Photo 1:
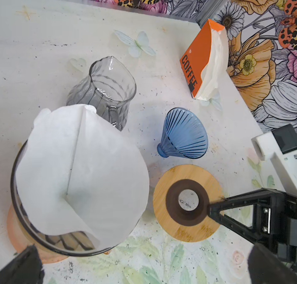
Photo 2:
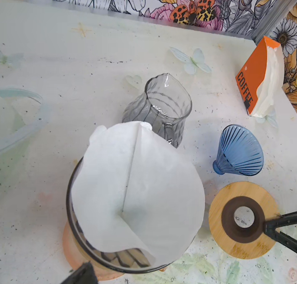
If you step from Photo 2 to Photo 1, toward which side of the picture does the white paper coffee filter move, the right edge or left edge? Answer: Left edge.
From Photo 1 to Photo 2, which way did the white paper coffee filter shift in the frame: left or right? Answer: Right.
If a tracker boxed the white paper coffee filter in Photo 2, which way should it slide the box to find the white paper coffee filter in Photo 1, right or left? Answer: Left.
